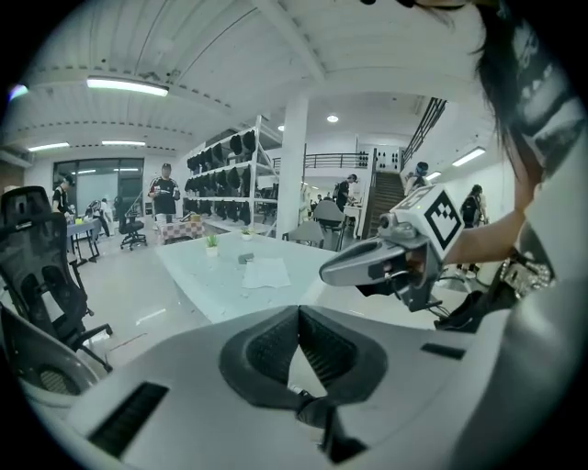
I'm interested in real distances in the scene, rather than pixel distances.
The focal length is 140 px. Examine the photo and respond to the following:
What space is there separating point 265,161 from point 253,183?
0.426 metres

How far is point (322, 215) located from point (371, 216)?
181.6 cm

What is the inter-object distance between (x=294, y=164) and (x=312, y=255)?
152.9 centimetres

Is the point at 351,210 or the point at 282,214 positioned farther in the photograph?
the point at 351,210

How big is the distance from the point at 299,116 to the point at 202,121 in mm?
2613

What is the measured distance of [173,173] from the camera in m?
3.765

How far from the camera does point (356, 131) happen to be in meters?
5.215

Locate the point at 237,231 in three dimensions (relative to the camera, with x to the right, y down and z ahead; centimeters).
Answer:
(-45.9, -2.4, 102.5)

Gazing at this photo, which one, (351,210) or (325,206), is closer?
(325,206)

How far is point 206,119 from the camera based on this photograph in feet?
7.548

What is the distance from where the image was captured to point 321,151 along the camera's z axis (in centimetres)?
615.6

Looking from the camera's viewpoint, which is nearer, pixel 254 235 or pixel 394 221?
pixel 394 221

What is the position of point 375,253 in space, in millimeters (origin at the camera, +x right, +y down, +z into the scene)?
(93, 23, 151)

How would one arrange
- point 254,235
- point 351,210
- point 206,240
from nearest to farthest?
point 206,240, point 254,235, point 351,210

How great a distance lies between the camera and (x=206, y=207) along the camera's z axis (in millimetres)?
2042

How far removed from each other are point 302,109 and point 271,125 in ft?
16.646

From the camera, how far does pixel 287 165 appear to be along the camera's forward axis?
5.789ft

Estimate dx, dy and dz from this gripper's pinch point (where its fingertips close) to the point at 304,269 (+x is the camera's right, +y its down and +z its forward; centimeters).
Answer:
(2.3, 8.3, 42.3)

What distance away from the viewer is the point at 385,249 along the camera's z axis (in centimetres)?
15.0

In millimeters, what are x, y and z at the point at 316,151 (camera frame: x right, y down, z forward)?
(989, -4189, 6236)

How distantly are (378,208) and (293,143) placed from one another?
3229mm

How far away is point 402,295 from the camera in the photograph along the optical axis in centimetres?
14.7

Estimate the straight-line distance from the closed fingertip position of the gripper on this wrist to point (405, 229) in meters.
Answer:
0.140

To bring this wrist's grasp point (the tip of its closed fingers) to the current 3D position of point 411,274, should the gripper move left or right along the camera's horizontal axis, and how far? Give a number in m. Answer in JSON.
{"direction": "right", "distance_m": 0.131}

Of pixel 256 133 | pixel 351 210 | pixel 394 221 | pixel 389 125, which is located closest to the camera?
pixel 394 221

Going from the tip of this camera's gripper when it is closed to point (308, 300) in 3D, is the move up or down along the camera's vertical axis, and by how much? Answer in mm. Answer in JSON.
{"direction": "down", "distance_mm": 127}

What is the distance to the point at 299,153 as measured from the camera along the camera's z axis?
1759mm
